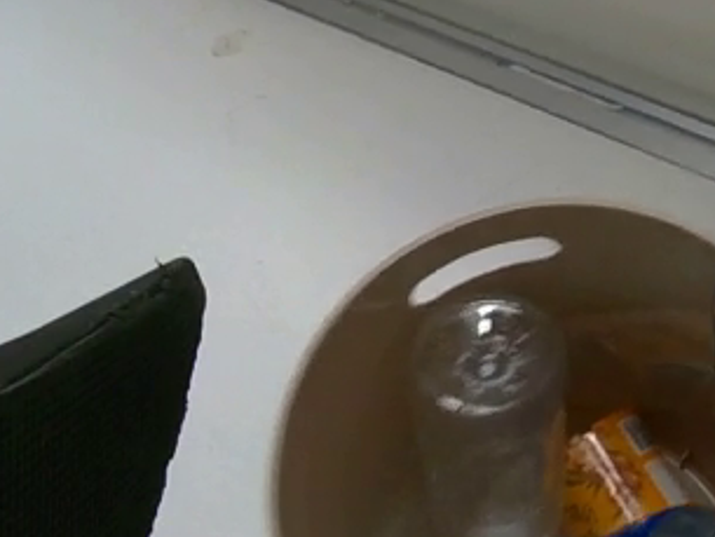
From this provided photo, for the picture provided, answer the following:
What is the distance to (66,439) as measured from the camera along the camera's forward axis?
4.37 inches

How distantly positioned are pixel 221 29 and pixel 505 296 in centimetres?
50.1

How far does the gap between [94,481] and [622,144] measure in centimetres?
55.4

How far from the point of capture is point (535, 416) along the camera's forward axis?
34.2 cm

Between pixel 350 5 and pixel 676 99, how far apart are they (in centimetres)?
28.3

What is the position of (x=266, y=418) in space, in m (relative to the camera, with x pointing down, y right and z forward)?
(0.094, -0.055, 0.606)

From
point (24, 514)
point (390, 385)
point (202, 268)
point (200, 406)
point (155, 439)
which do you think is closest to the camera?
point (24, 514)

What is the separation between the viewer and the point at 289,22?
0.759 m

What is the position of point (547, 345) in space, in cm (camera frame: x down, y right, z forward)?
(2.9, 7.2, 34.6)

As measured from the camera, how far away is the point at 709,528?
315mm

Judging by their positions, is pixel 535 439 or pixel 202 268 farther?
pixel 202 268

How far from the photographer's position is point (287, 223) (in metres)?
0.669

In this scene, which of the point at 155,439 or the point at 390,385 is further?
the point at 390,385

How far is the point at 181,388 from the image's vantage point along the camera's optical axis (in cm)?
14.8

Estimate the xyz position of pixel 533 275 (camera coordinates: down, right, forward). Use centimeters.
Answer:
(0.3, 6.9, 35.6)

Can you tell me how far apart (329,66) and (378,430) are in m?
0.414

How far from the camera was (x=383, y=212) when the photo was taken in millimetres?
650

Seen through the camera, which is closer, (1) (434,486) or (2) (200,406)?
(1) (434,486)

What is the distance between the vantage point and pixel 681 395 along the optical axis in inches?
14.61

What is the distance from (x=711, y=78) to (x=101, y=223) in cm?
45.4

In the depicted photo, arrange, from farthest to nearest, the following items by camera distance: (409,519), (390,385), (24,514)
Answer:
(409,519) → (390,385) → (24,514)

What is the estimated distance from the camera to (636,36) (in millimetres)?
583

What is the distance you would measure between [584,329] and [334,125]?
0.374 m
